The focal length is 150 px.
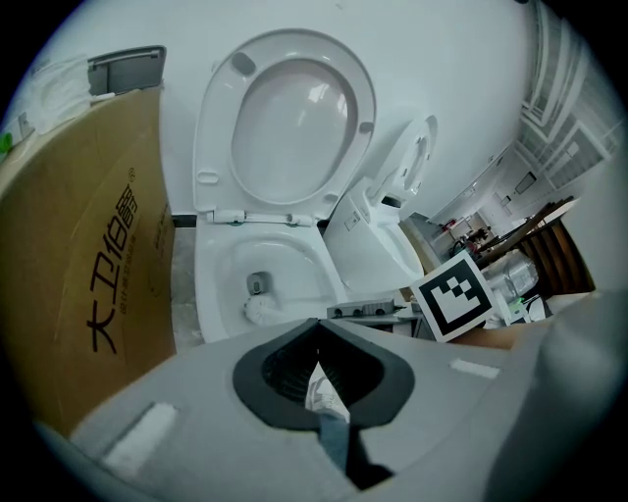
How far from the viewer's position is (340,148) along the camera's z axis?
29.9cm

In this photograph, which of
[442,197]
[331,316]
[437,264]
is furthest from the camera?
[442,197]

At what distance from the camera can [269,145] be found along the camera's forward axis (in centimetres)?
24.0

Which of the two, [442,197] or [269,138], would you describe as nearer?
[269,138]

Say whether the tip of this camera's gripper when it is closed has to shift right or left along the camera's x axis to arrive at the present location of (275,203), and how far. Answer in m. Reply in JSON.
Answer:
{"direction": "left", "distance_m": 0.102}

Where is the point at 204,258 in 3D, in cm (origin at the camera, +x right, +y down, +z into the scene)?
(-23.2, 2.0, 26.7)

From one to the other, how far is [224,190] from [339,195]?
0.287 meters

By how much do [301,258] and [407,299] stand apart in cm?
117.7

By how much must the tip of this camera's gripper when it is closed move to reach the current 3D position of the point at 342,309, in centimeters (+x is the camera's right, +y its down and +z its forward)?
(3.1, 3.4, 9.3)

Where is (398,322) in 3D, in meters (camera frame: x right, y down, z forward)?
(0.089, 0.079, 0.137)

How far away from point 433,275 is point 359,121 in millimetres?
321

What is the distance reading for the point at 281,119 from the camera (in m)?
0.210

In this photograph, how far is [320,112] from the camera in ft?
0.726

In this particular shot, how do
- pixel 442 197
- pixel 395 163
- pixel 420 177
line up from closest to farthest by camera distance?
1. pixel 395 163
2. pixel 420 177
3. pixel 442 197

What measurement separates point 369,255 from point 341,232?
0.208m

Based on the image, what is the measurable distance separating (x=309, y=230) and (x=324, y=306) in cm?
23.5

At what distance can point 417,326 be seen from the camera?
0.378ft

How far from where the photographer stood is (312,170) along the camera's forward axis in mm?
319

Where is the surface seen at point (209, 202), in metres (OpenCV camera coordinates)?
(-0.219, -0.096, 0.260)

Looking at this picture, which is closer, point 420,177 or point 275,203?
point 275,203

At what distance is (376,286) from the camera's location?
2.639ft

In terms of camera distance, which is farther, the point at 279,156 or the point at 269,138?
the point at 279,156

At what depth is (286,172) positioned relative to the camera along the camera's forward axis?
11.75 inches

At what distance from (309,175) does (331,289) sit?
29.7cm

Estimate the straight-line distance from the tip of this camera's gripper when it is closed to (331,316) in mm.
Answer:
117

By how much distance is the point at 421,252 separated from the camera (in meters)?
1.477

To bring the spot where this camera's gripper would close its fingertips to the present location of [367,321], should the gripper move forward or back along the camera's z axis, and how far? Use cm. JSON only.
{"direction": "forward", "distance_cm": 5.3}
